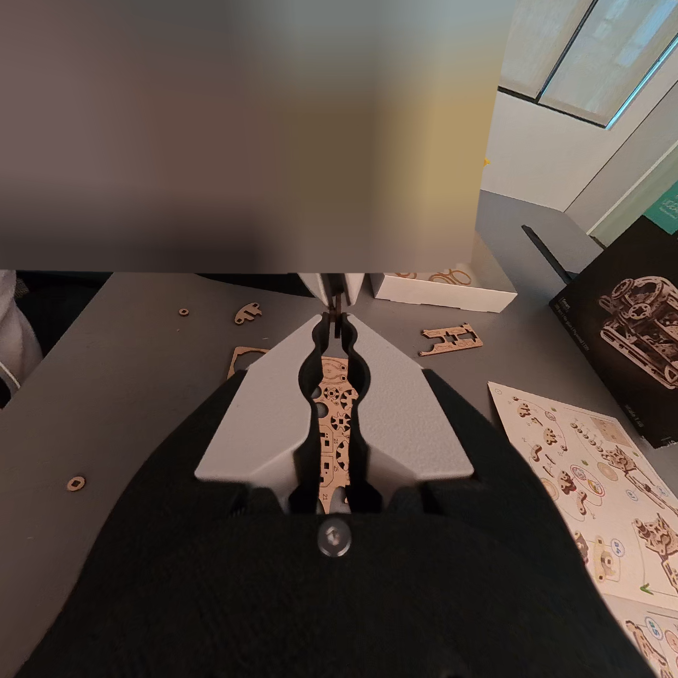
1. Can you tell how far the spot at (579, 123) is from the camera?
2387 millimeters
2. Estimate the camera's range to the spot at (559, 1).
1924 millimeters
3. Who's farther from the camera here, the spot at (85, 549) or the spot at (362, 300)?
The spot at (362, 300)
